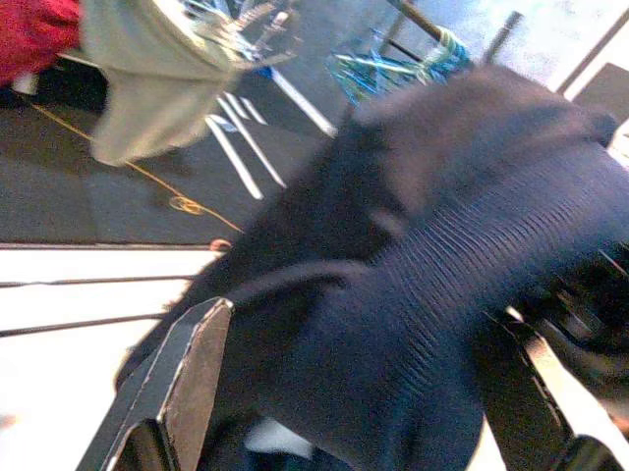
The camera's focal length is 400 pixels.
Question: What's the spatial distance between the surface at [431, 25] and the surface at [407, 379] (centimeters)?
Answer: Roughly 73.6 cm.

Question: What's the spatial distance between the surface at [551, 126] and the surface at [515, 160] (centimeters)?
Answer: Roughly 1.5 cm.

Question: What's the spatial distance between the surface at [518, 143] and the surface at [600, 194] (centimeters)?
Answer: Roughly 2.4 cm.

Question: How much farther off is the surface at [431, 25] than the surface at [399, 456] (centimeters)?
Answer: Depth difference is 59.1 cm.

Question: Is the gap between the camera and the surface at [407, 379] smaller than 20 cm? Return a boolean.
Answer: True

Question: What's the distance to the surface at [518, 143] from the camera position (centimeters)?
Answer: Looks like 10.0 cm.

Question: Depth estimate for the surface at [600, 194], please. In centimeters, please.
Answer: The surface at [600, 194] sits about 8.4 cm away.

